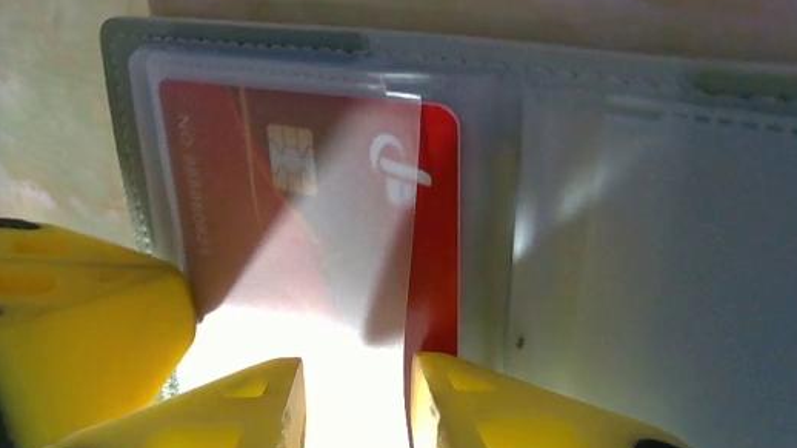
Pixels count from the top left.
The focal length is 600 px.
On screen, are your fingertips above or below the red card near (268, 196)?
Below.
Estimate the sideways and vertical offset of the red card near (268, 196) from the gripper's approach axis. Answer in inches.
0.6 in left and 1.0 in up.
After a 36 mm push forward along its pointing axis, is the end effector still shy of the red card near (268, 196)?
No.
